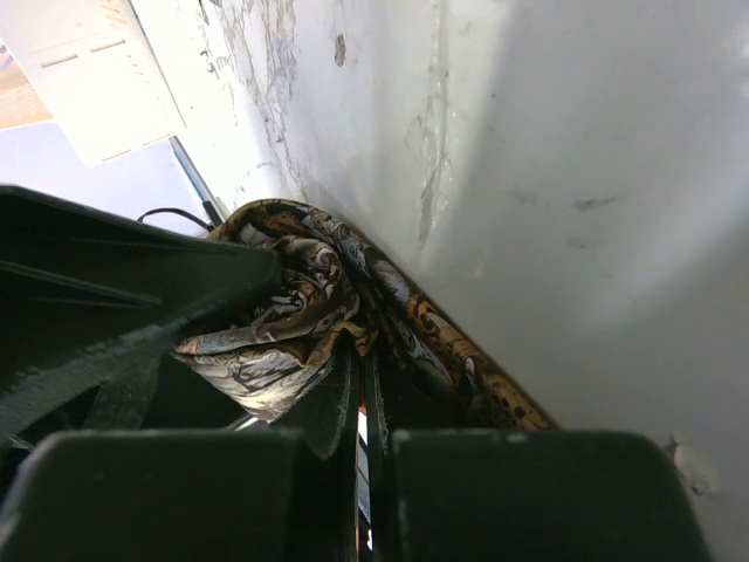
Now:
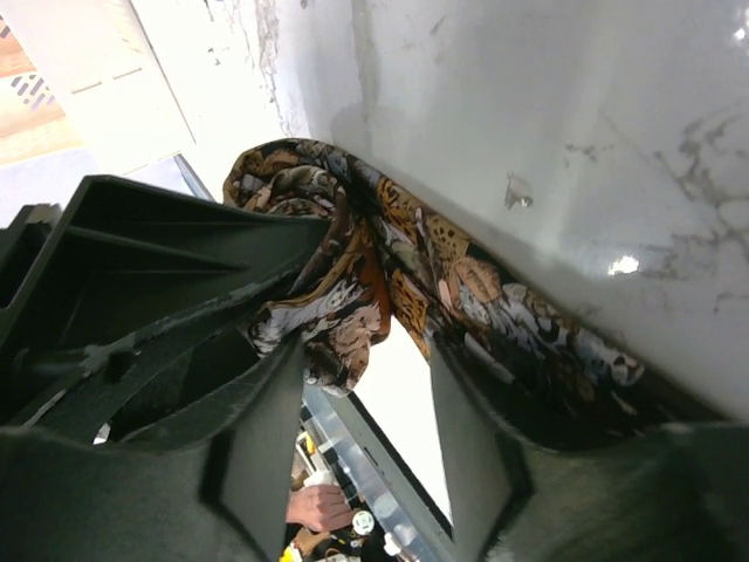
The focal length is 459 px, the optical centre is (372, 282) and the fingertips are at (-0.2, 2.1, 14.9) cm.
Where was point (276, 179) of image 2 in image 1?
[281, 243]
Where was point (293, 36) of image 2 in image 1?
[316, 88]
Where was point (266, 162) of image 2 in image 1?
[272, 218]
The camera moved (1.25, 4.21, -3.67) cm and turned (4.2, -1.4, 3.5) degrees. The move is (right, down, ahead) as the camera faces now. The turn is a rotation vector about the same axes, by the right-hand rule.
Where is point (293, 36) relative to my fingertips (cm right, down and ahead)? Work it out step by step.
Match in image 1: (316, 88)
Lens distortion: small
With the camera's turn undone = (316, 88) rotated by (-4.2, 1.4, -3.5) degrees = (318, 130)
Shift in y = 130 − 36 = 94 px
Pixels from centre = 130 − 282 = -152 px
Depth = (focal length × move down − pixels from centre × move ahead) ÷ shift = (459 × 4.21 − (-152) × (-3.67)) ÷ 94 = (1932.39 − 557.84) ÷ 94 = 1374.55 ÷ 94 = 14.6 cm
Right of the camera = (x − centre x) × depth ÷ focal length = (293 − 372) × 14.6 ÷ 459 = -2.5 cm
Down from the camera = (y − centre y) × depth ÷ focal length = (36 − 282) × 14.6 ÷ 459 = -7.8 cm
From the fingertips = (right, down, depth) − fingertips = (-2.5, -7.8, 14.6) − (-0.2, 2.1, 14.9) = (-2.3, -9.9, -0.3) cm
Between the fingers? no
